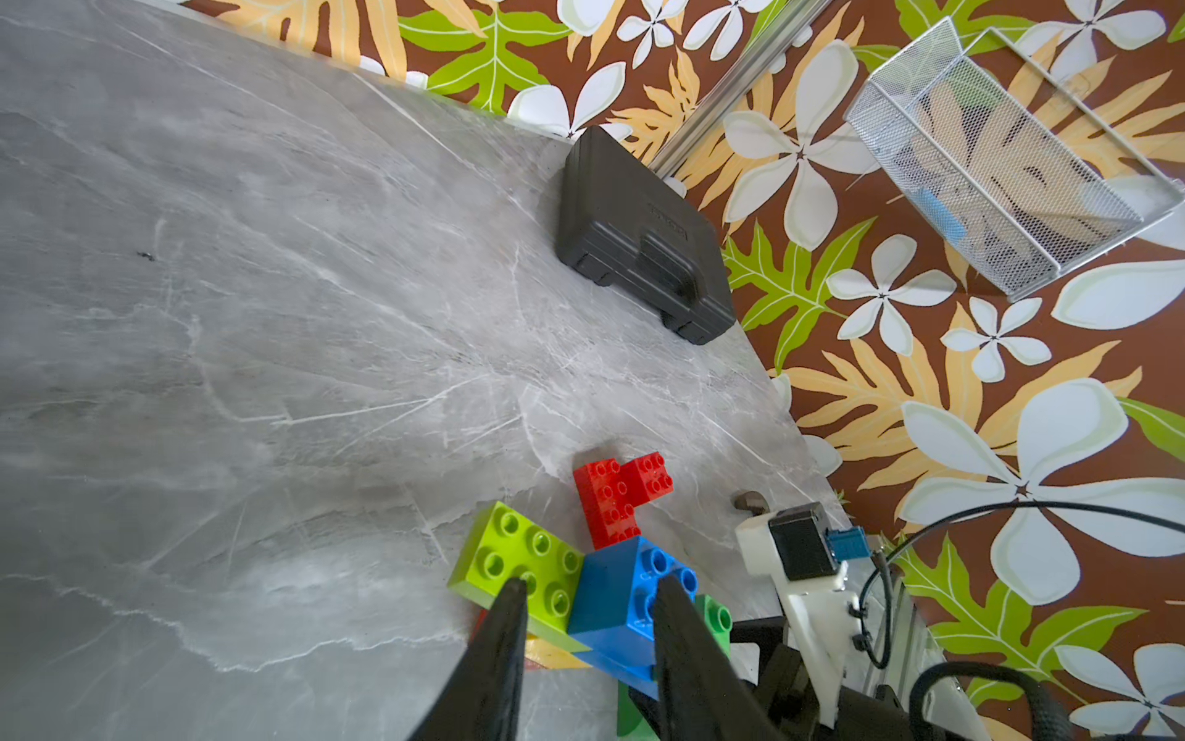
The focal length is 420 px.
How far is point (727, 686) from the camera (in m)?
0.06
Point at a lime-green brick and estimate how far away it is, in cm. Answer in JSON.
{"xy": [508, 549], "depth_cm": 16.8}
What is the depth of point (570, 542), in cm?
30.0
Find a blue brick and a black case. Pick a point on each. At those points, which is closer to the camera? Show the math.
Blue brick: pixel (611, 623), depth ≈ 15.1 cm
Black case: pixel (636, 240), depth ≈ 42.7 cm
Comparison: 15.1 < 42.7
Answer: blue brick
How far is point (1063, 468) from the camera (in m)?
0.48
